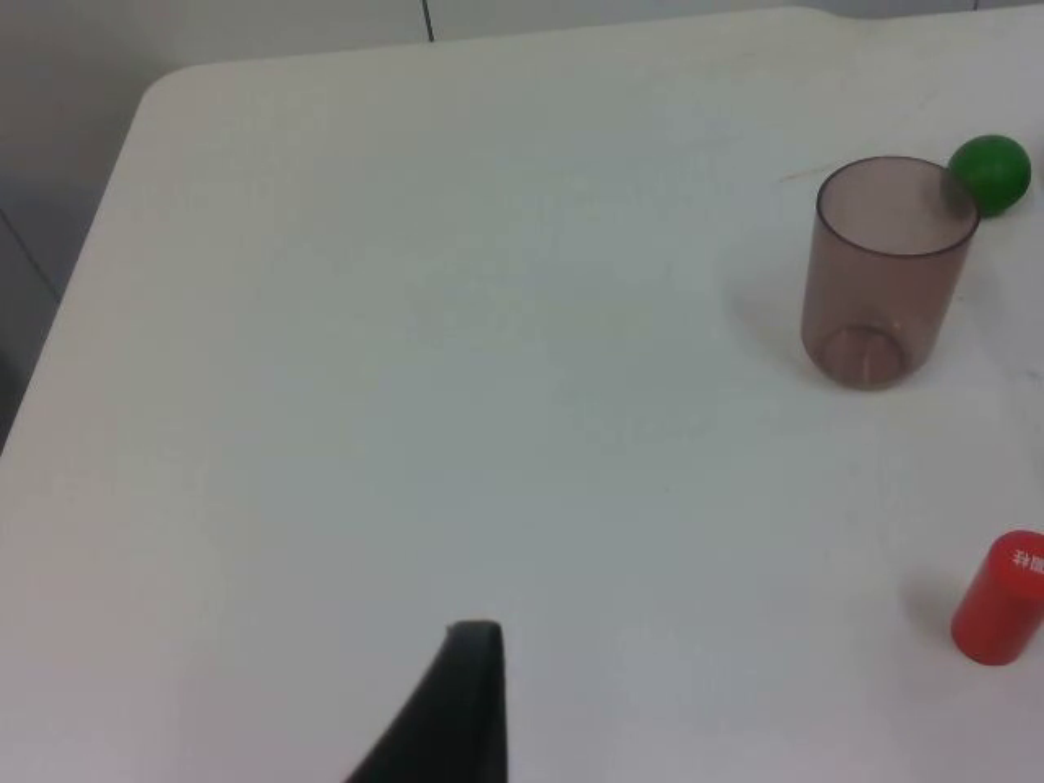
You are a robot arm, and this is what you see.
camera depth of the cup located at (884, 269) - 17 in
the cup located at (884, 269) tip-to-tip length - 4 in
